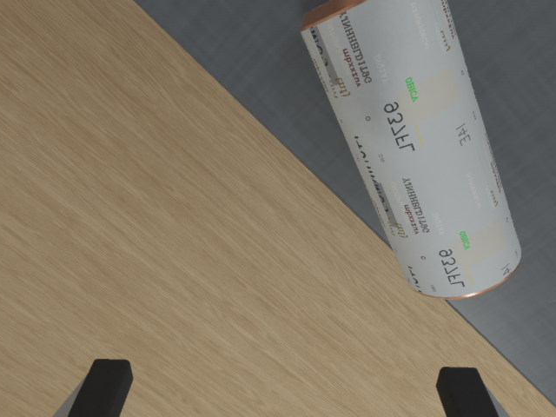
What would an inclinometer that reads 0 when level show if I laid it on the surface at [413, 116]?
roughly 2°

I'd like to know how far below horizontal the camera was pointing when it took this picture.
roughly 65°

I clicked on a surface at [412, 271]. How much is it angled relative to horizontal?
roughly 56°

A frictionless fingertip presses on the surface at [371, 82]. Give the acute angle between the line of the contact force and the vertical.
roughly 23°

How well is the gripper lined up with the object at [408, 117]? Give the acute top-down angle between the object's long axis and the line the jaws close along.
roughly 64°

